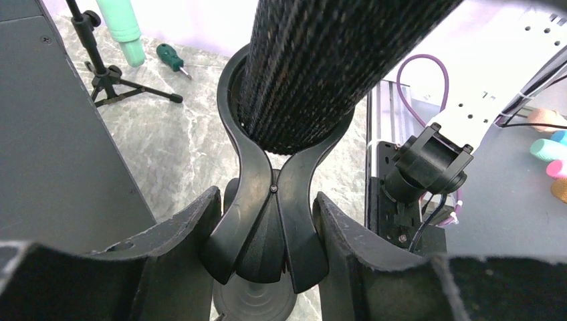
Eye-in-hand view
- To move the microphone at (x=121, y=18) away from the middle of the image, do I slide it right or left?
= left
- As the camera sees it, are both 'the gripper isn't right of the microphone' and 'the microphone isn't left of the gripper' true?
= no
